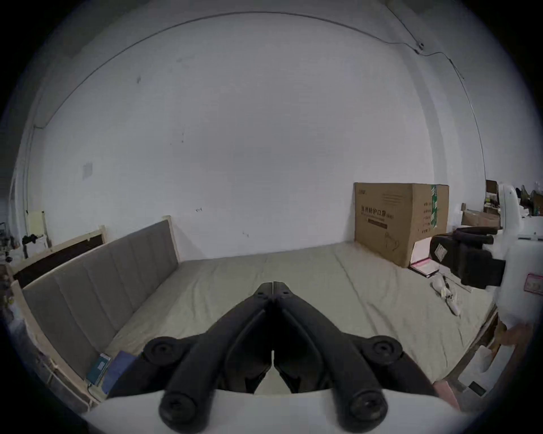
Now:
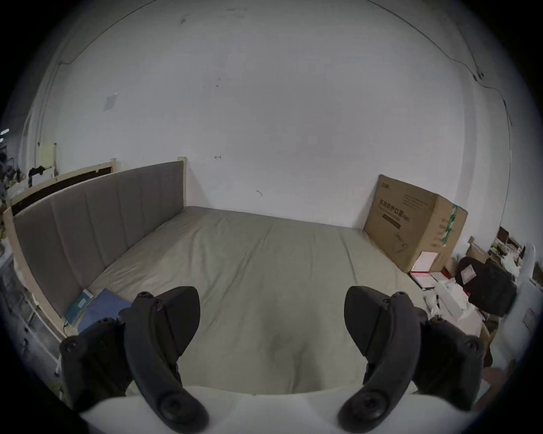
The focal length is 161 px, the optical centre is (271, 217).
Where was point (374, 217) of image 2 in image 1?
[360, 225]
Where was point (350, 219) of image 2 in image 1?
[339, 234]
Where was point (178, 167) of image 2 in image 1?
[164, 227]
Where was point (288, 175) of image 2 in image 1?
[268, 211]
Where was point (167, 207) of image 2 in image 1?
[162, 266]
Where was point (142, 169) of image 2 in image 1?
[131, 236]
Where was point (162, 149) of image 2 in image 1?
[146, 211]
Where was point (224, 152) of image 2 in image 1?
[204, 204]
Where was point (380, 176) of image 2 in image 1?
[355, 184]
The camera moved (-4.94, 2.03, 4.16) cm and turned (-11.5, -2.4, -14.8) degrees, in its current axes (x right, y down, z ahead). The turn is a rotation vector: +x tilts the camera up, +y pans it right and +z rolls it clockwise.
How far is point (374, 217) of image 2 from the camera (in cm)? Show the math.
Same point in image 1: (360, 225)
Lens distortion: too large to triangulate
Estimated depth ≈ 111.4 cm
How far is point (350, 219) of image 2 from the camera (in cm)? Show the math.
Same point in image 1: (339, 234)
Lens distortion: too large to triangulate
Estimated depth ≈ 120.3 cm
